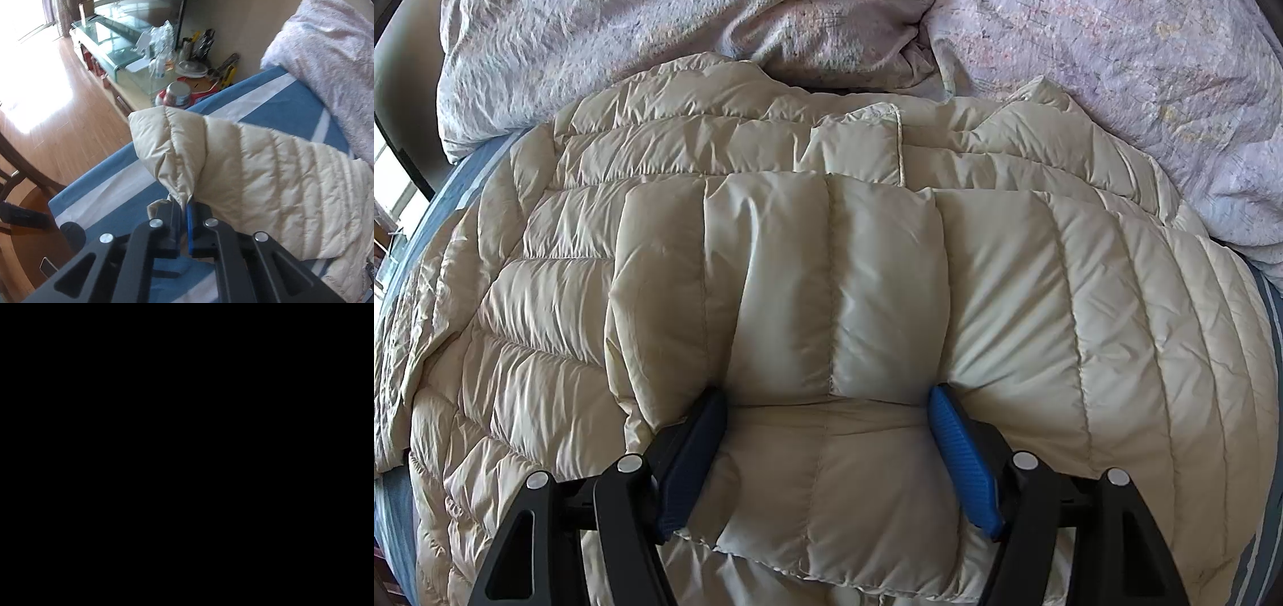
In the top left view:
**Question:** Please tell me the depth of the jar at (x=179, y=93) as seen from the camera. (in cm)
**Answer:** I'd say 50.8 cm.

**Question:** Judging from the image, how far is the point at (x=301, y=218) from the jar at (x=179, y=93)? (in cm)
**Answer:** roughly 48.3 cm

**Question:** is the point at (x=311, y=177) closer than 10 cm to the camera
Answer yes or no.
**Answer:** No

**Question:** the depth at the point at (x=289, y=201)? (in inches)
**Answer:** The depth is 5.8 in.

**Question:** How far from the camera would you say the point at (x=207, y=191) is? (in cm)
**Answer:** Around 14.1 cm.

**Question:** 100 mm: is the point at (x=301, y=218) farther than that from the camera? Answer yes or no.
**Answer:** Yes

